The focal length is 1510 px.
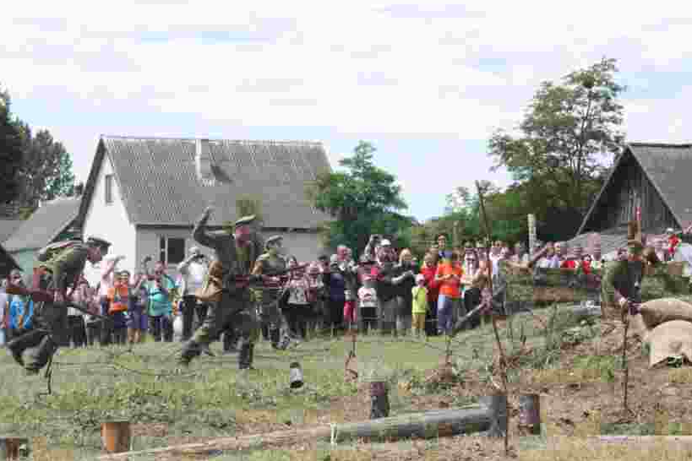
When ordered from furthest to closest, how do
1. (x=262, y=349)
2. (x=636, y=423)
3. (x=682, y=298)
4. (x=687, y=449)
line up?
(x=262, y=349), (x=682, y=298), (x=636, y=423), (x=687, y=449)

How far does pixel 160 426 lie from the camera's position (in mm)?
14800

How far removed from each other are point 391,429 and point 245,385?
4963mm

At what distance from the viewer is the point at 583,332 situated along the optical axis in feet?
62.5

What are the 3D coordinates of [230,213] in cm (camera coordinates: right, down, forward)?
(-540, -81, 7040)

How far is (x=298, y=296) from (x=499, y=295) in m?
5.46

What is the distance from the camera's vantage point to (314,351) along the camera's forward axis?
79.2 feet

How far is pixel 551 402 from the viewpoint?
1617 cm

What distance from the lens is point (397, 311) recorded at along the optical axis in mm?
27337

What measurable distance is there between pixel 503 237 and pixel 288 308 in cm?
3445

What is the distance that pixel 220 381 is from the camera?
17.9 meters

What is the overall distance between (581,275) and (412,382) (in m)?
7.73

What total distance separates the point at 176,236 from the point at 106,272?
4201 cm

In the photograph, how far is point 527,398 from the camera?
13.7m

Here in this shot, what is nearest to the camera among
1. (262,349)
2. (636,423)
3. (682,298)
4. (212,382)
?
(636,423)

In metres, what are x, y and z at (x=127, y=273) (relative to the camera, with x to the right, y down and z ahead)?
(-4.29, 0.85, 29.54)

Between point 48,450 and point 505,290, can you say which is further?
point 505,290

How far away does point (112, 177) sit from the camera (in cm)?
7281

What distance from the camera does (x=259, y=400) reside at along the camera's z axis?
648 inches

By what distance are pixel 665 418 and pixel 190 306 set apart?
1371 centimetres

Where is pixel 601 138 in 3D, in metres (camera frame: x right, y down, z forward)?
(11.40, -4.13, 67.63)

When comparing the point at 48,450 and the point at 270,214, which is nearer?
the point at 48,450

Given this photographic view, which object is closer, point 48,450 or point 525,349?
point 48,450
